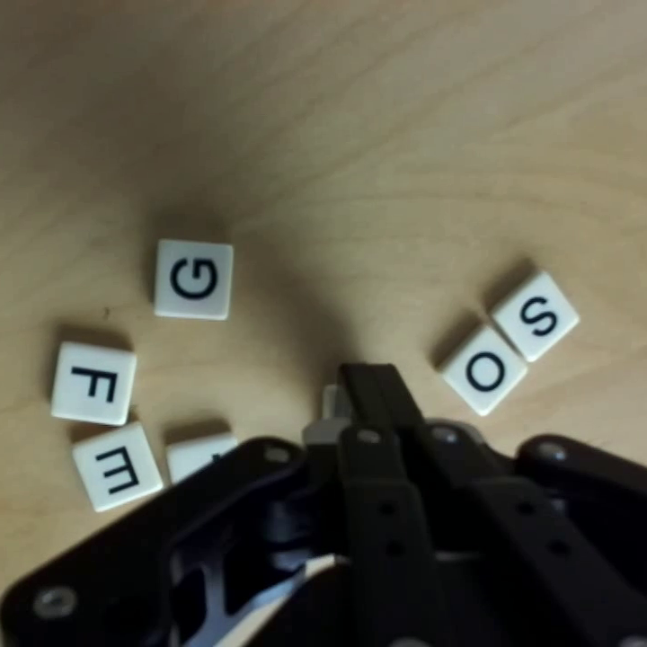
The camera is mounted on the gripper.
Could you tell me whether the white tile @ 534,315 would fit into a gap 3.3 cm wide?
yes
